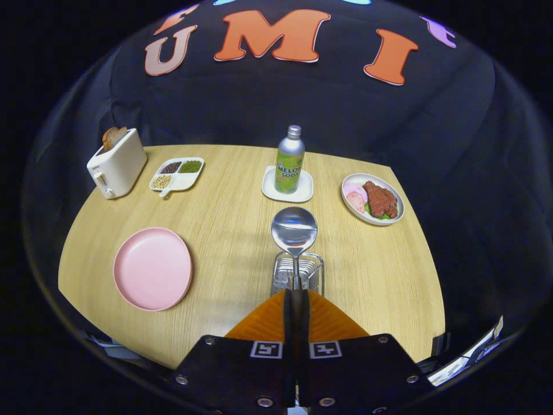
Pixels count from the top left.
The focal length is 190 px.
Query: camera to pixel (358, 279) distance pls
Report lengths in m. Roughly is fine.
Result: 0.33m
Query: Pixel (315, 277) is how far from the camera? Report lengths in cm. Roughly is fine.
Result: 34cm
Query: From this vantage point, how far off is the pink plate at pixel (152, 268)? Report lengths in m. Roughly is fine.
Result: 0.32m
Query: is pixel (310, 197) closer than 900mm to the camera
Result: Yes
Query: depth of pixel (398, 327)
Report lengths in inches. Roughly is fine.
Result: 10in
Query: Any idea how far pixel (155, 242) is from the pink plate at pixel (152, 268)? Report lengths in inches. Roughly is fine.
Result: 3in
